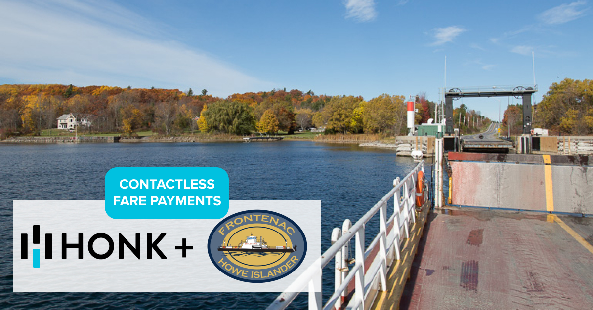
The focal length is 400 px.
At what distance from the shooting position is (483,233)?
757 centimetres

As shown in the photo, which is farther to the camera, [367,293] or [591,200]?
[591,200]

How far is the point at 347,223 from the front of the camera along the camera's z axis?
378cm

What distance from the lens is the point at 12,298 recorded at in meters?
9.01

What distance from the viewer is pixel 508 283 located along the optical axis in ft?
16.9

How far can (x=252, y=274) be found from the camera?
10008 mm

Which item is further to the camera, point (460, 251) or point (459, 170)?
point (459, 170)

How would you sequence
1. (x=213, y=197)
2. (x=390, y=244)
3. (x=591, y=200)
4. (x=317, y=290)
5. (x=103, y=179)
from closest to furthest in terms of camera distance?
(x=317, y=290), (x=390, y=244), (x=591, y=200), (x=213, y=197), (x=103, y=179)

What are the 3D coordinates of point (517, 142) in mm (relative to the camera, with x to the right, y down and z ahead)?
(26764, -1528, 48812)

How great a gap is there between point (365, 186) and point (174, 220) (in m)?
13.9

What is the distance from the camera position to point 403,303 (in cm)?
462

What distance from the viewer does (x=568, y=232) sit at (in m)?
7.61

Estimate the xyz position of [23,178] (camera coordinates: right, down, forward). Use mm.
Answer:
(-20677, 1781, 30531)

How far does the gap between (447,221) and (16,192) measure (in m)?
24.9

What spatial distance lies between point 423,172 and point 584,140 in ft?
139

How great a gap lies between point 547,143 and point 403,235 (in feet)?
154

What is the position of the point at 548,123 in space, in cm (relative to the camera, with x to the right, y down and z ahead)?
(4321, -539, 6906)

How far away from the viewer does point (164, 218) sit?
15.8 m

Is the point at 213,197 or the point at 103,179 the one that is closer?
the point at 213,197

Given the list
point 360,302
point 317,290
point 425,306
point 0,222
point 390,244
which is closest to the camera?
point 317,290

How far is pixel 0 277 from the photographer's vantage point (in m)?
10.1

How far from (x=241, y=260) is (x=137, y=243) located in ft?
18.4

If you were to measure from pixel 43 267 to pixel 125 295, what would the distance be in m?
3.35
